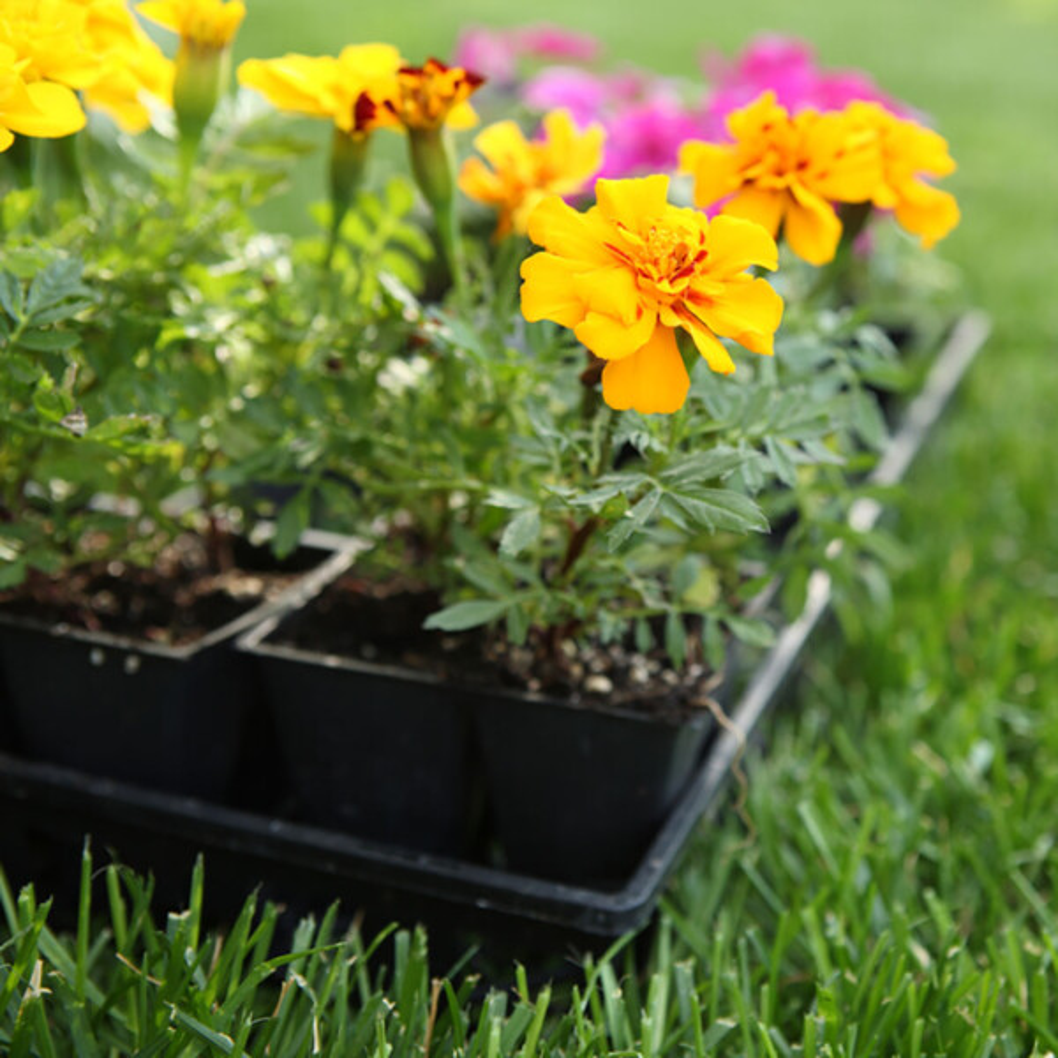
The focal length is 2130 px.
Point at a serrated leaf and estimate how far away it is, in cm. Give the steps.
Location: (722, 510)
Edge pixels: (670, 496), (766, 521)
Apparent span = sqrt((766 - 670)^2 + (521 - 496)^2) = 99 px
Physical span: about 2.2 cm
Distance = focal length * physical span / apparent span = 2130 * 2.2 / 99 = 47.3 cm
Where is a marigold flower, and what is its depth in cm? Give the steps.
Location: (649, 286)
Edge pixels: (529, 237), (774, 328)
Apparent span = sqrt((774 - 529)^2 + (328 - 237)^2) = 261 px
Physical span: about 5.7 cm
Distance = focal length * physical span / apparent span = 2130 * 5.7 / 261 = 46.5 cm
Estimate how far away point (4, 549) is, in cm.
56.7
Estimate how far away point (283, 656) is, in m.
0.575
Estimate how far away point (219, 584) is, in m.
0.630
